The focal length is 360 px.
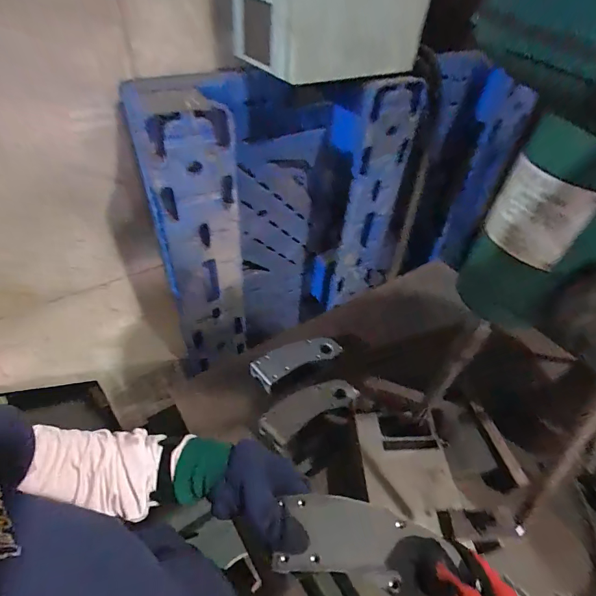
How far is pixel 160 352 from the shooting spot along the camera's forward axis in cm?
103.8

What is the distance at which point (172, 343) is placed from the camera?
1032 mm

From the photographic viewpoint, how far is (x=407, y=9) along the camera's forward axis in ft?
2.14

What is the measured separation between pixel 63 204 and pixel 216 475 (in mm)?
574

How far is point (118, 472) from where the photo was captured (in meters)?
0.36

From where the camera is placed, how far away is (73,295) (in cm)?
82.0

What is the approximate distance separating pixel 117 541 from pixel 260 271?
80.9cm

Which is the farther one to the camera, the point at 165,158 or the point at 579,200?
the point at 165,158

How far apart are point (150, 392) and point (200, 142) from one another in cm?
77.5

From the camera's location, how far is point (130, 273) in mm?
846

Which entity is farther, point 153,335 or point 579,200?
point 153,335

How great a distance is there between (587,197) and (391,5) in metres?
0.61

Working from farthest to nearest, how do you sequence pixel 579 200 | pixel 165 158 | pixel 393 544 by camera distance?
pixel 165 158, pixel 393 544, pixel 579 200

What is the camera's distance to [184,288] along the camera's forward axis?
32.09 inches

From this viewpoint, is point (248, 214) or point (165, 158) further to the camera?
point (248, 214)

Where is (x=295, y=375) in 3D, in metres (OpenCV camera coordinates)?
(-0.004, 0.150, 0.700)

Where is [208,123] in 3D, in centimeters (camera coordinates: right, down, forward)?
(-14.0, -27.3, 56.6)

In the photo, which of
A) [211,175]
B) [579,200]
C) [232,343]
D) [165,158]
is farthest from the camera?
[232,343]

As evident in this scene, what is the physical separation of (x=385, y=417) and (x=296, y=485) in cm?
21.3

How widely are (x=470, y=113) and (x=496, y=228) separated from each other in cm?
89.3

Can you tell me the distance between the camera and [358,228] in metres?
0.93

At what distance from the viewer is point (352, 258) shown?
3.311 ft

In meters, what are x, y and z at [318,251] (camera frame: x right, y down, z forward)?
(0.060, -0.135, 1.058)
